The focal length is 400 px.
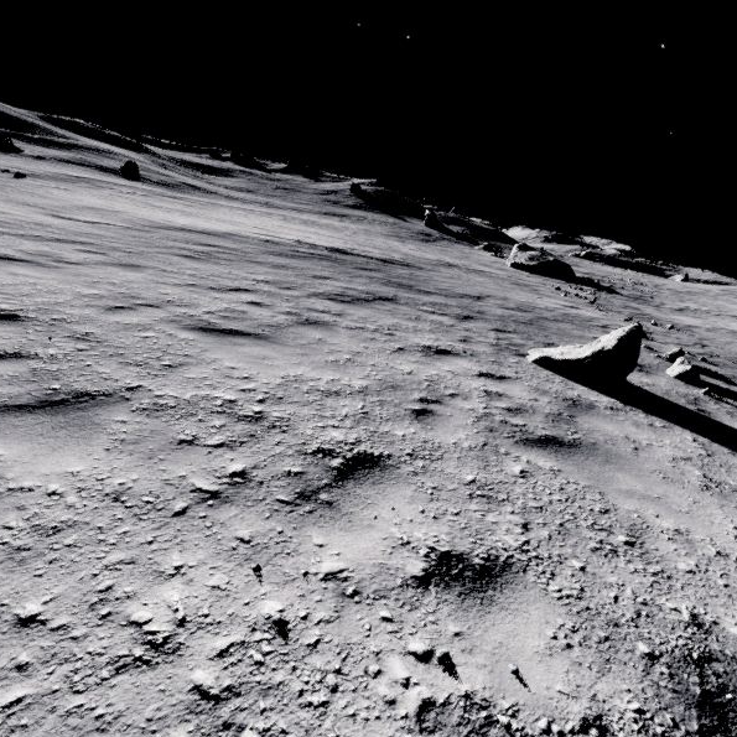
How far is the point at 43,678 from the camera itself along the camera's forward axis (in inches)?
51.2

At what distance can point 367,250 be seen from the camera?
21.7 metres

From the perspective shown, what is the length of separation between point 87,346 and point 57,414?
1.40m

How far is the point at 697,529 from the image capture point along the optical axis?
3214 millimetres

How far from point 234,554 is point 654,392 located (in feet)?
26.5

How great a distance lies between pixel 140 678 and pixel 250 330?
4.50m

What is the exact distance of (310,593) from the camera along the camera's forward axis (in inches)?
72.4

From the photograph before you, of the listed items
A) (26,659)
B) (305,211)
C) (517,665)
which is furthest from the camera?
(305,211)

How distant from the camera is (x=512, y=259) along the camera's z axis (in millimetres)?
40674

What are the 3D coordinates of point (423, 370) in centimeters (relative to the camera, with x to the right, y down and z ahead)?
(74, 3, 546)

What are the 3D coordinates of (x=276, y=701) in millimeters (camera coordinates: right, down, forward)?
(-323, 1171, 1397)

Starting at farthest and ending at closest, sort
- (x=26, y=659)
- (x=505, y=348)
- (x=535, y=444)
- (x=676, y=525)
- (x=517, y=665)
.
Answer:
(x=505, y=348) > (x=535, y=444) > (x=676, y=525) > (x=517, y=665) > (x=26, y=659)

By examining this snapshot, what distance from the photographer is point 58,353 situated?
11.6 feet

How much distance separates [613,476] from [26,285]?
7.28m

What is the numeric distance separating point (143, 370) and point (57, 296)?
2561 mm

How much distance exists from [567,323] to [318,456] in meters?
12.5

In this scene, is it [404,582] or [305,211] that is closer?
[404,582]

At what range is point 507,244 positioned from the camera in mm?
73375

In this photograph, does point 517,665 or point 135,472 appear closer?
point 517,665

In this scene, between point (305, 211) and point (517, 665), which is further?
point (305, 211)

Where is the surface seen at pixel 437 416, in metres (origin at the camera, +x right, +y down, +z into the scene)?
(0.71, 0.49, 4.12)

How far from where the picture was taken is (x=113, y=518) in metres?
1.98

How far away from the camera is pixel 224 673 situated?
1.44m
